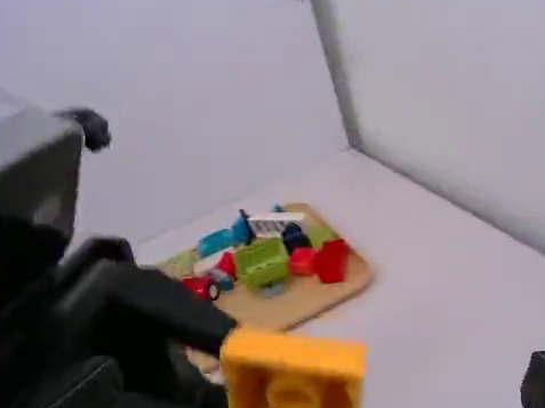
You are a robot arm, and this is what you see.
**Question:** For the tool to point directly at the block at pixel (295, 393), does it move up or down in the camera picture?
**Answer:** Down in the wrist-cam view.

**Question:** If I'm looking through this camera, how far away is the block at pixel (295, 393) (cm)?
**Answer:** Somewhere near 11 centimeters.

